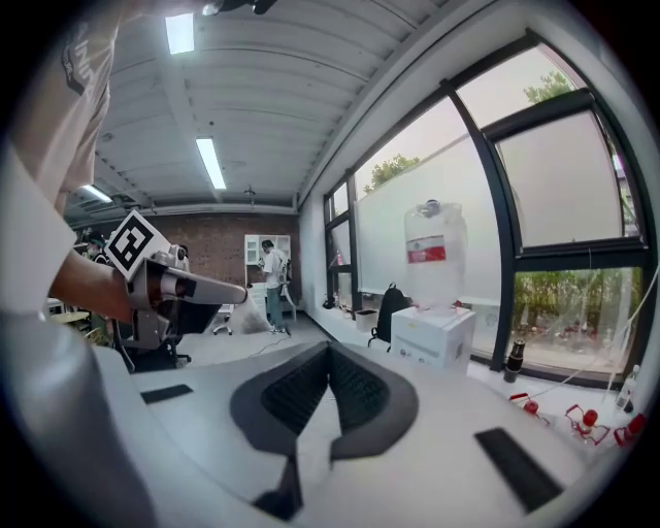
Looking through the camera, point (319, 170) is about 7.8 feet away.
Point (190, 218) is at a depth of 9.5 feet.
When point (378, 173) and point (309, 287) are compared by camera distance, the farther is point (309, 287).
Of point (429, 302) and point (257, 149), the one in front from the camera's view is point (429, 302).
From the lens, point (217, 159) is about 5.1 feet away.
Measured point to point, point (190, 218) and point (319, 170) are 10.7 feet apart.
